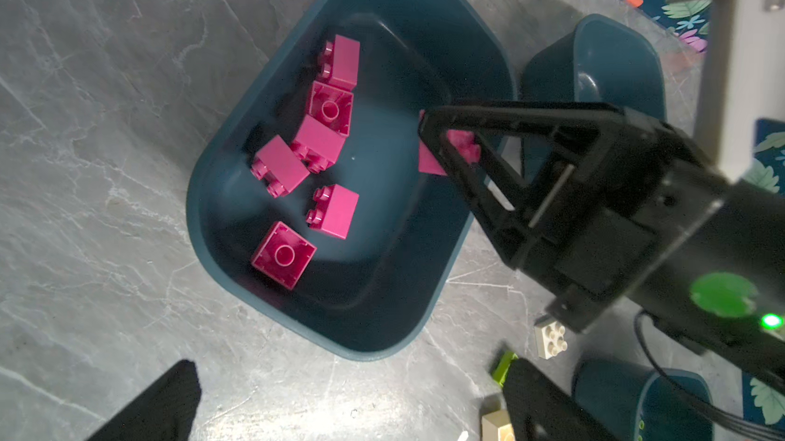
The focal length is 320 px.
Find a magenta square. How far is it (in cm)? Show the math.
Location: (284, 254)
Edge pixels: (262, 241), (305, 268)
Size in pixels = sqrt((305 - 262)**2 + (268 - 241)**2) = 51 px
Actual size ~ 3.3 cm
Depth = focal length * actual size / size in pixels = 320 * 3.3 / 51 = 20.7 cm
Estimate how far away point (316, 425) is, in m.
0.237
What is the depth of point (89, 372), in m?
0.184
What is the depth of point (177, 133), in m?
0.211
